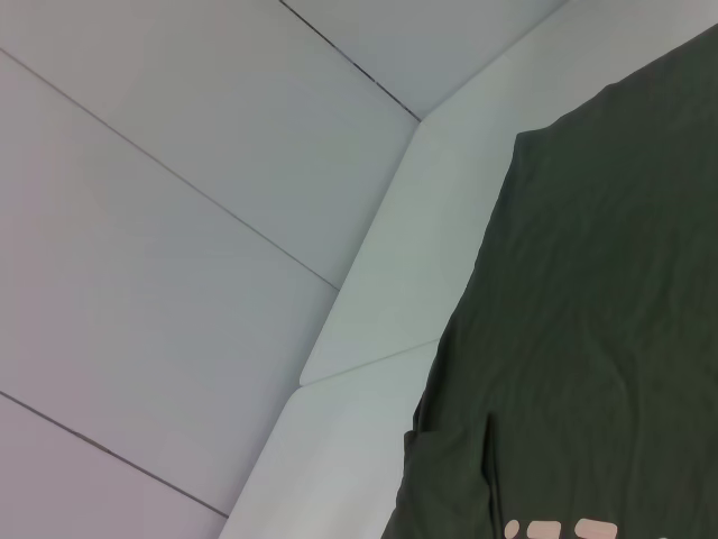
Operator: How far is the pale wall seen at (x=169, y=225) from me, looking through this camera, in mm? Return JSON.
Robot: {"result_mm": 1024}
